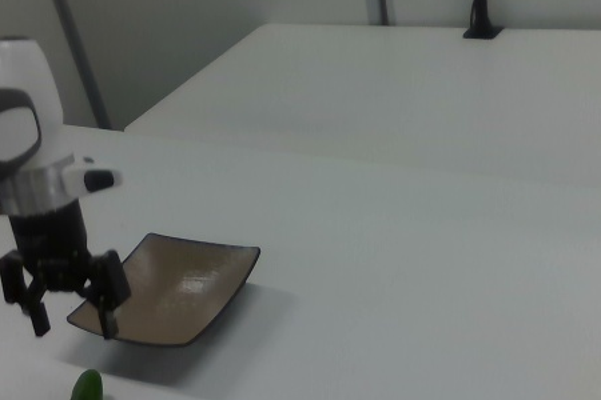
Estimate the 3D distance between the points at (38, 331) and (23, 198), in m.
0.19
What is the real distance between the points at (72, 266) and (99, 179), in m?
0.10
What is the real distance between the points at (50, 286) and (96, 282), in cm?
5.3
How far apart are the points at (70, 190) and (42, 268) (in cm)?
11.0
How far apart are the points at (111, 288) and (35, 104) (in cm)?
21.7
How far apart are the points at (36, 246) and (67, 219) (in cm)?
4.3
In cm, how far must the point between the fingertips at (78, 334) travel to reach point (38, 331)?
4.8
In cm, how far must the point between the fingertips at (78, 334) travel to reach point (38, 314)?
5.3
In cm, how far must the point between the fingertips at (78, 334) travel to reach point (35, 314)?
5.4
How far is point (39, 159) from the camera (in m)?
0.84
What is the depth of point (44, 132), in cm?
83.6
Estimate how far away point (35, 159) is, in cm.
83.4
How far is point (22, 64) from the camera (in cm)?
80.7
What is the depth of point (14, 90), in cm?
79.5
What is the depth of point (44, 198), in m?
0.85
